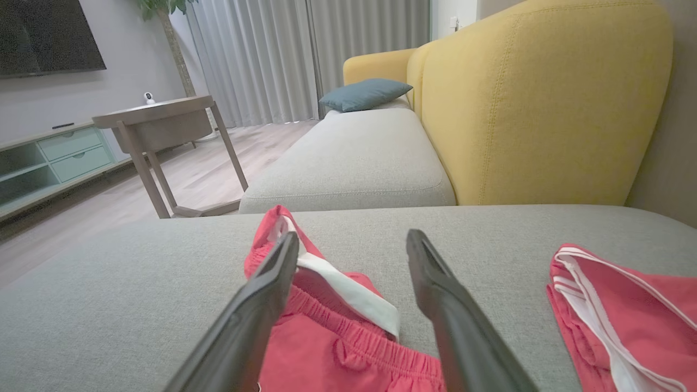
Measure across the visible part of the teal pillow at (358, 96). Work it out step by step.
Real size ~ 51.2 cm
Edge pixels: (327, 106), (404, 83)
Apparent size = sqrt((404 - 327)**2 + (106 - 83)**2) = 80 px
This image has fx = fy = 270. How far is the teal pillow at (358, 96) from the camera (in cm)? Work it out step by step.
Distance from the camera = focal length * real size / apparent size = 270 * 51.2 / 80 = 172.8 cm
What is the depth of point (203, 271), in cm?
35.7
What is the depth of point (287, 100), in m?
3.690
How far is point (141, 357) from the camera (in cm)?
25.4
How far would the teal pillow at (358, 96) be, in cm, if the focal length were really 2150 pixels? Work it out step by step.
Distance from the camera = focal length * real size / apparent size = 2150 * 51.2 / 80 = 1376.0 cm
